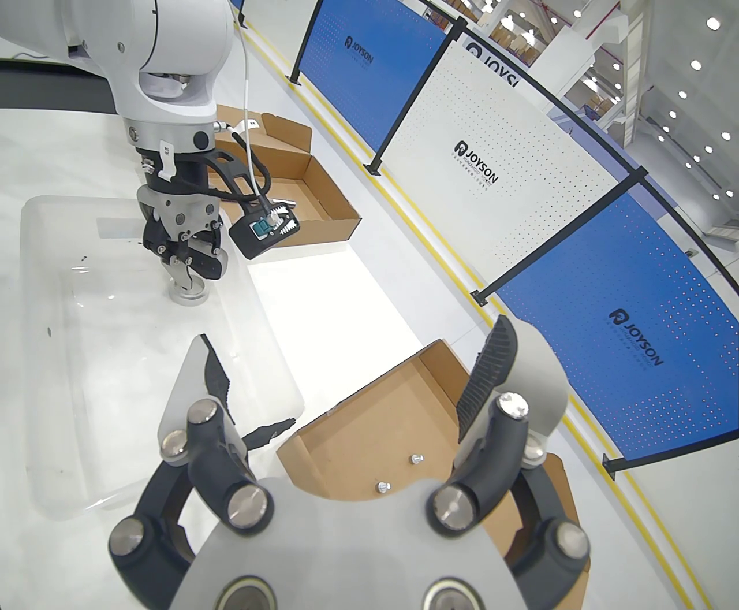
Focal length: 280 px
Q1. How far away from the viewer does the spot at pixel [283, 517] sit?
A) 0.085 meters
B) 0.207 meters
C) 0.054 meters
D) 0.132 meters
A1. C) 0.054 meters

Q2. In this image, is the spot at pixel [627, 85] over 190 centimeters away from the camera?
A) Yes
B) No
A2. A) Yes

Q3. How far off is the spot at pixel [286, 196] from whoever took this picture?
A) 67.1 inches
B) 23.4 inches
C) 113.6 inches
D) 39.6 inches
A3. B) 23.4 inches

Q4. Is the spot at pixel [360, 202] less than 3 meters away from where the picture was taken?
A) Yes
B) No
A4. A) Yes

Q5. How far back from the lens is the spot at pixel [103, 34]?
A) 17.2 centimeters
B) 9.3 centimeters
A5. A) 17.2 centimeters

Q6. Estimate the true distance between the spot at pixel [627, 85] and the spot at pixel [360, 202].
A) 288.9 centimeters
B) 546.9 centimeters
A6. B) 546.9 centimeters

